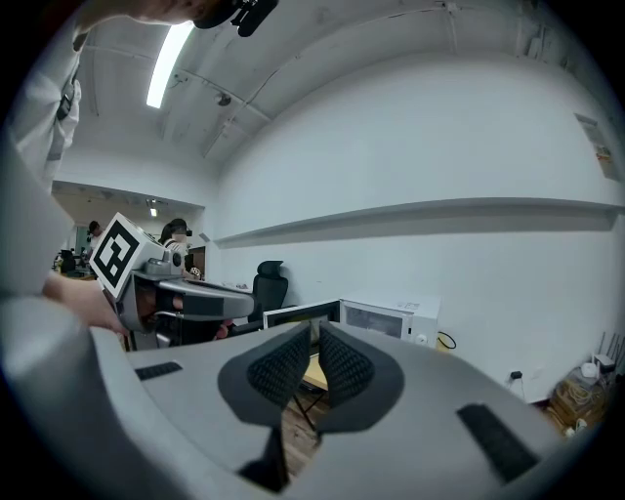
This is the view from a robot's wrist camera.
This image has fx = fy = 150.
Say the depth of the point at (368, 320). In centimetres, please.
82.9 cm

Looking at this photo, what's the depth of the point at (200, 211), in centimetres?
275.1 cm

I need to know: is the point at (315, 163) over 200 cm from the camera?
No

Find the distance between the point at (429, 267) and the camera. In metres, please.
0.785 m

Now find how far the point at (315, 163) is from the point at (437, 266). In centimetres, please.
122.1 cm

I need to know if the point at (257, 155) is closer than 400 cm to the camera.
Yes

